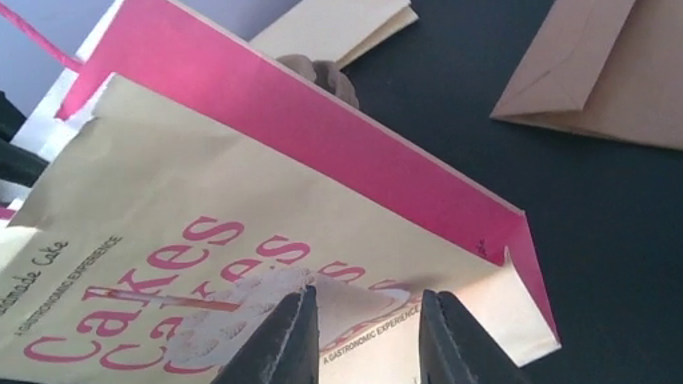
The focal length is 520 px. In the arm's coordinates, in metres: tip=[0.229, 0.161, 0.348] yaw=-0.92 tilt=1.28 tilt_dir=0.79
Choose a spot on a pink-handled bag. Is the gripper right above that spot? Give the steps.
Pink-handled bag: at (155, 42)
Going straight down, the gripper lands: below the picture
Error right in the picture: about -0.062 m
Error up in the picture: about 0.094 m
Picture right, in the arm's axes = (cos(yaw), sin(yaw)) = (cos(-0.92), sin(-0.92)) = (0.606, -0.796)
Picture up, in the arm's axes = (-sin(yaw), cos(yaw)) = (0.796, 0.606)
Move = error right * picture right + error up * picture up = -0.062 * (0.606, -0.796) + 0.094 * (0.796, 0.606) = (0.037, 0.106) m
Goal = tip + move = (0.229, 0.161) + (0.037, 0.106) = (0.266, 0.267) m
Length of the move = sqrt(0.037^2 + 0.106^2) = 0.112 m
Lined up (within 0.02 m)? 0.112 >= 0.02, so no
